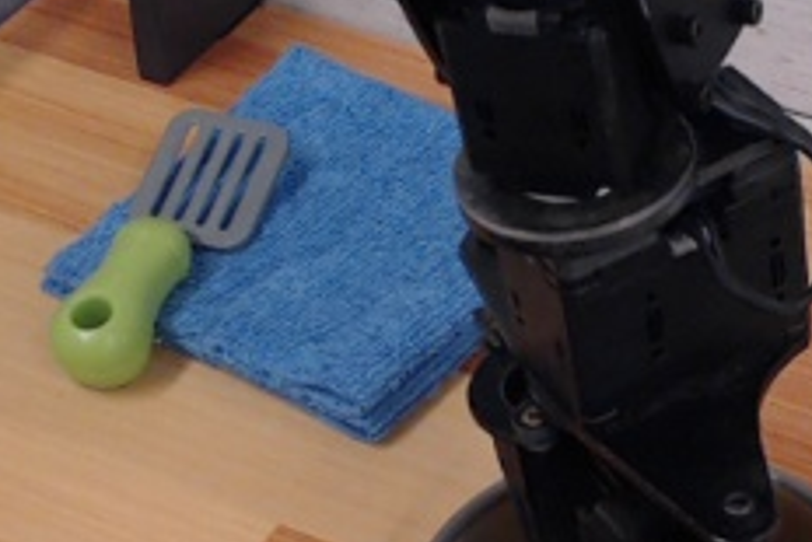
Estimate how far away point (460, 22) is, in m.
0.32
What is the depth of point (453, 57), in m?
0.32
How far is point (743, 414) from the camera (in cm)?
35.9
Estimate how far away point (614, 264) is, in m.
0.34
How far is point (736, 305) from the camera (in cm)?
36.0
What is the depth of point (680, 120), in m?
0.35
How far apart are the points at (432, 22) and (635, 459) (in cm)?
7.9
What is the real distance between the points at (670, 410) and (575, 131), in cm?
5.8
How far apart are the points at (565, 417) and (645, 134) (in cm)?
5.5
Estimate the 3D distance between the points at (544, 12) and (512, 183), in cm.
3.4
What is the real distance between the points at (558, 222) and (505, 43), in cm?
2.9
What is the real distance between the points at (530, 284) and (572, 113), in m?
0.04
